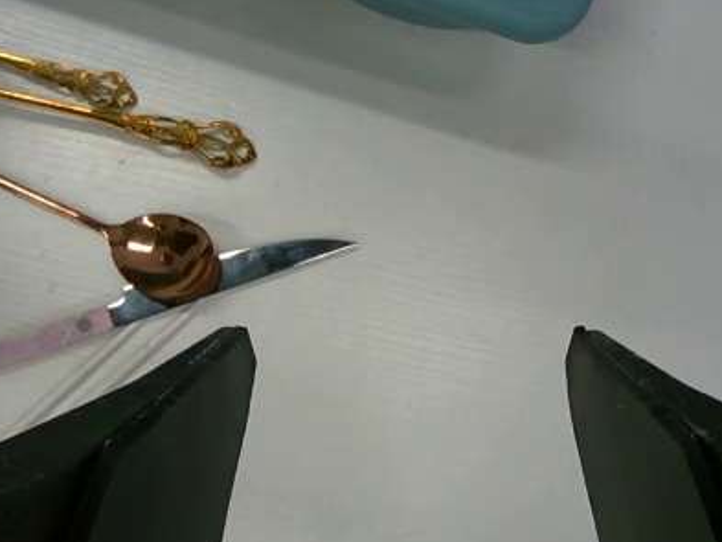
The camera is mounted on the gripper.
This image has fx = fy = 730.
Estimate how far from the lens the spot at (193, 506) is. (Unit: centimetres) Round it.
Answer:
12cm.
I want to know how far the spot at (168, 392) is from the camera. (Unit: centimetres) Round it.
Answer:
11cm.
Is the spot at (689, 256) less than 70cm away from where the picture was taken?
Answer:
Yep.
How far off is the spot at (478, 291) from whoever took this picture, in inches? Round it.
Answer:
15in.
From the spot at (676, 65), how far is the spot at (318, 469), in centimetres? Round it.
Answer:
29cm.
